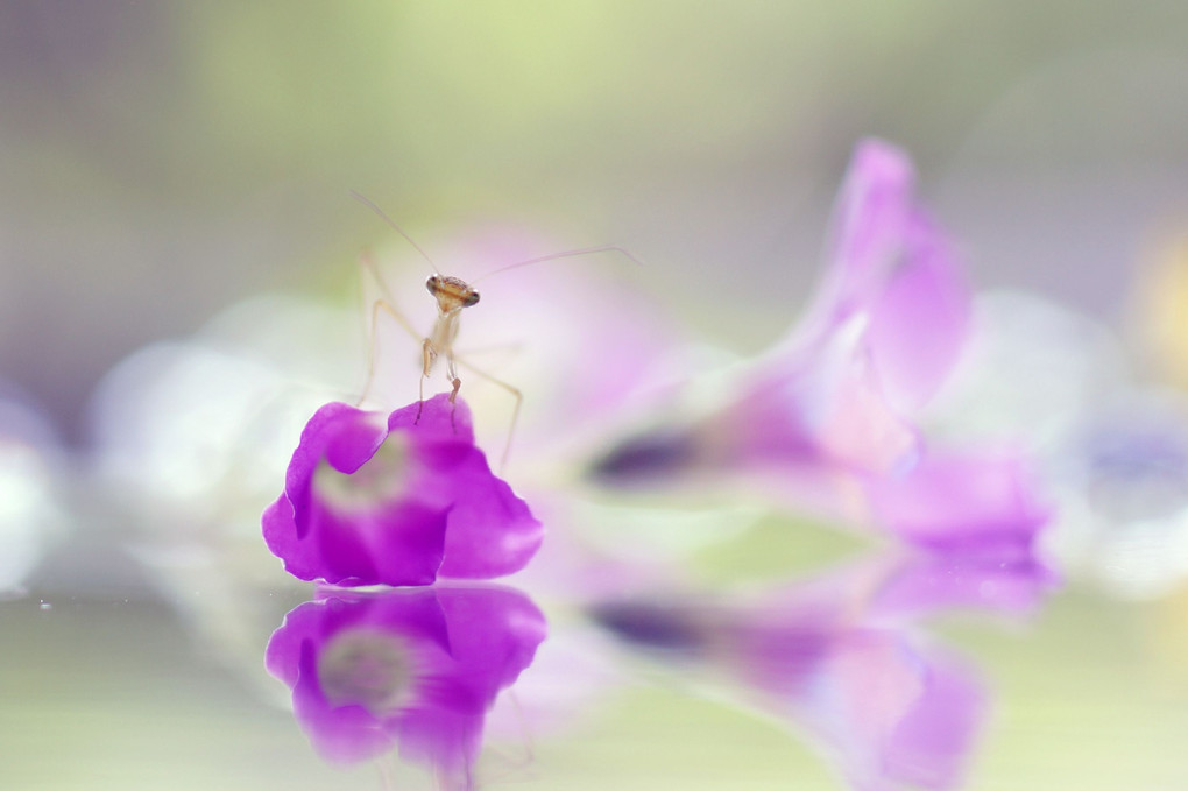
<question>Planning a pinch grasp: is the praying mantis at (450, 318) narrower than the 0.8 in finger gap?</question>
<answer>Yes.</answer>
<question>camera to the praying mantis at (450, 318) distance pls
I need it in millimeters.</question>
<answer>126 mm.</answer>
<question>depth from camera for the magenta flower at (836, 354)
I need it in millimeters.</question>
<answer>110 mm.</answer>
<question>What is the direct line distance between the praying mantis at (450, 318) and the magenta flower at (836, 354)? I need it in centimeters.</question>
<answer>3.0 cm.</answer>
